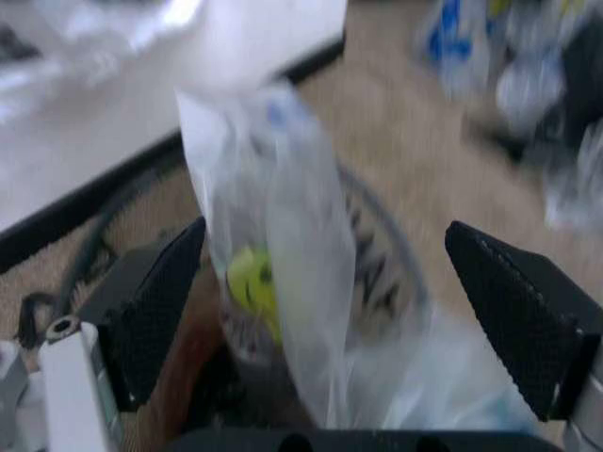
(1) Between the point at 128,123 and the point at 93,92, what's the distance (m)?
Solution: 0.062
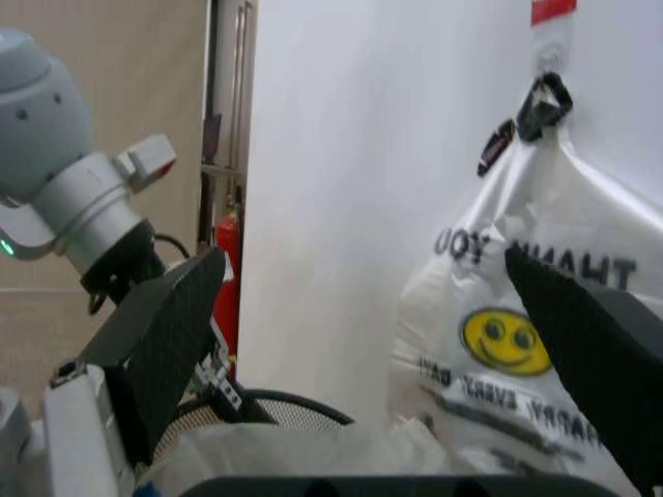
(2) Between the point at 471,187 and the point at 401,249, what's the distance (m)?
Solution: 0.143
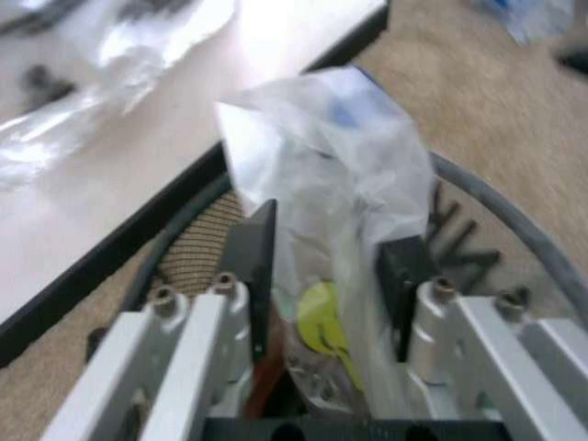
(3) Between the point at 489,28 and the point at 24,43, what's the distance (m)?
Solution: 0.784
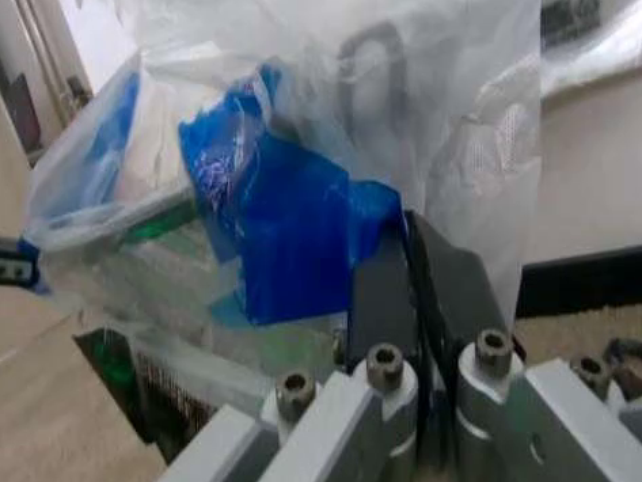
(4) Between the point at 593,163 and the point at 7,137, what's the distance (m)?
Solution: 2.177
